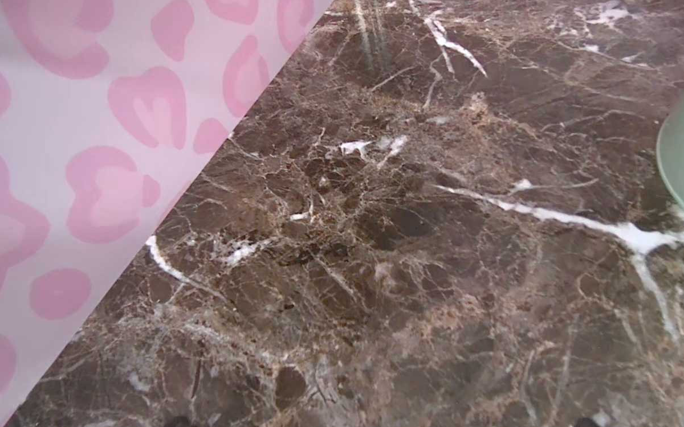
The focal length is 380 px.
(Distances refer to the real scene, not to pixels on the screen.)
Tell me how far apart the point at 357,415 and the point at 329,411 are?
1.3 cm

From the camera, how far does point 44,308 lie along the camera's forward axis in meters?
0.265

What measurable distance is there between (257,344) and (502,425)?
0.118 meters

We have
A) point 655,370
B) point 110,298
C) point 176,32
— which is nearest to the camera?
point 655,370

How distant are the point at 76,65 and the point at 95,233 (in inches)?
3.99

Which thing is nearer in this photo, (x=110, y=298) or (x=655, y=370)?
(x=655, y=370)

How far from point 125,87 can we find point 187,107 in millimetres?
46

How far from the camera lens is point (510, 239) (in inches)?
7.35

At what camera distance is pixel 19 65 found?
222 mm

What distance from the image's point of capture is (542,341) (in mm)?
159

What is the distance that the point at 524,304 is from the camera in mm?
169

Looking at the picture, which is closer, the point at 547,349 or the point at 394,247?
the point at 547,349

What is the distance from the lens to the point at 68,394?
0.691 ft

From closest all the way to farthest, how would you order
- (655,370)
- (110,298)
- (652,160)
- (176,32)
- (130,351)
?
1. (655,370)
2. (652,160)
3. (130,351)
4. (110,298)
5. (176,32)

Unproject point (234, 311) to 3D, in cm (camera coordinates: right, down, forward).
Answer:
(-5.6, 4.9, 20.9)

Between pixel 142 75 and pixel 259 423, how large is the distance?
22.3cm

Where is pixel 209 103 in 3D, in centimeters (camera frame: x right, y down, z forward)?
(-10.5, -8.3, 32.3)

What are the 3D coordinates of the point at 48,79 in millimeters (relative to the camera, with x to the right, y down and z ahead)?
(-162, -70, 233)

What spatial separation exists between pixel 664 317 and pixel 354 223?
151mm

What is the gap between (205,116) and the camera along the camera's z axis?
0.322 meters

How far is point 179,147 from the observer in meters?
0.310

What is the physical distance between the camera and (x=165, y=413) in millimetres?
191

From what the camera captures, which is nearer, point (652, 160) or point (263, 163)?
point (652, 160)
